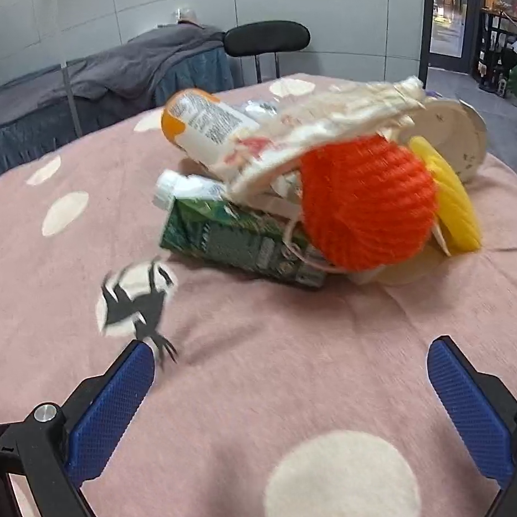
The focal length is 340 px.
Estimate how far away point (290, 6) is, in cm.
106.9
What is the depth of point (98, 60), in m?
0.757
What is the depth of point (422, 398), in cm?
14.6
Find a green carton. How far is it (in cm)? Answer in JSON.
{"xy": [221, 231], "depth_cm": 22.0}
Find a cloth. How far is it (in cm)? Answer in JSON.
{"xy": [295, 454], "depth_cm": 13.3}
